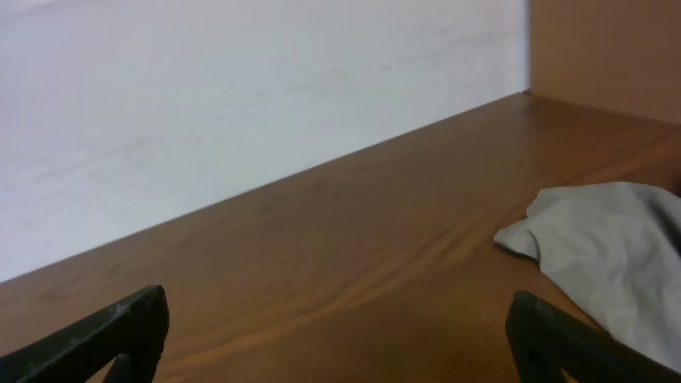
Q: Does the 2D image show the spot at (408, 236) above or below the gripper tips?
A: Above.
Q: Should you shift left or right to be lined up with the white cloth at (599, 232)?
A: Right.
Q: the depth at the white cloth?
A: 11 inches.
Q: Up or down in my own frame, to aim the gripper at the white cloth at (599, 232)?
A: Down.
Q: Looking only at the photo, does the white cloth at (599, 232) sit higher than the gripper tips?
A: Yes.
